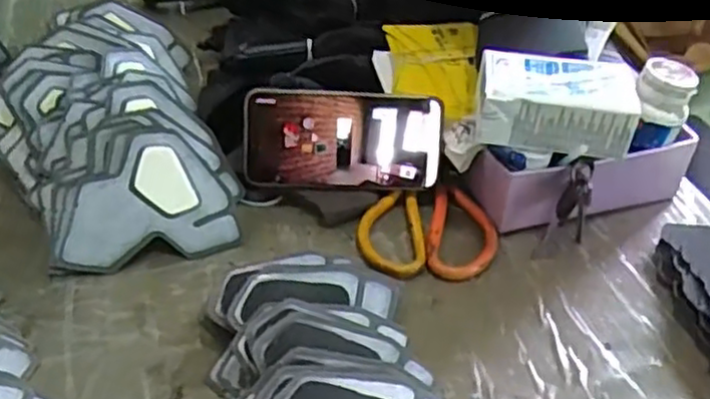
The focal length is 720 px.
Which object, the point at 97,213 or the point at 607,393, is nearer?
the point at 607,393

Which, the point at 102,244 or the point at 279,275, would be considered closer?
the point at 279,275

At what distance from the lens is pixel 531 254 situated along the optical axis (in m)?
0.553

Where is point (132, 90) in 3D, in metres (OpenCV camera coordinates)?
(-0.176, -0.086, 0.570)

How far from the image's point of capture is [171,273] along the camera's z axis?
529mm

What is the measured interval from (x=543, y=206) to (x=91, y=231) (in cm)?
34.1

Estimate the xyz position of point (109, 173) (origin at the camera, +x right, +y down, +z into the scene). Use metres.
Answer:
(-0.184, -0.019, 0.540)

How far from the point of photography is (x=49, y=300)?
0.509 m

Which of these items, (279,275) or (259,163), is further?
(259,163)

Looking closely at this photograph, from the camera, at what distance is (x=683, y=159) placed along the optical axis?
1.892 feet

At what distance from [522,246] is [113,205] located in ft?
1.026

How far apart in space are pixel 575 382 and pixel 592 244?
0.137m

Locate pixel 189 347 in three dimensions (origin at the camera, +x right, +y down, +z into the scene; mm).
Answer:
(-111, 99, 479)

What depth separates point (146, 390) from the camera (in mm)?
449

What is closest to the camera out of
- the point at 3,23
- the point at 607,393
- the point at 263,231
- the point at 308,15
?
the point at 607,393

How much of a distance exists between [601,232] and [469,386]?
0.624ft

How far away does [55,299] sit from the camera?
510mm

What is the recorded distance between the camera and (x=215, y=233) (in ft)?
1.806

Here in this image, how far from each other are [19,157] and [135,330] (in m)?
0.204

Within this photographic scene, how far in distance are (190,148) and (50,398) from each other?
0.207 meters

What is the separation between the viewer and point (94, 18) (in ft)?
2.292

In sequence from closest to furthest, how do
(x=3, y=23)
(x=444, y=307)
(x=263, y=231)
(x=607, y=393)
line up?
(x=607, y=393) < (x=444, y=307) < (x=263, y=231) < (x=3, y=23)

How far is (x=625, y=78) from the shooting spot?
0.516 metres
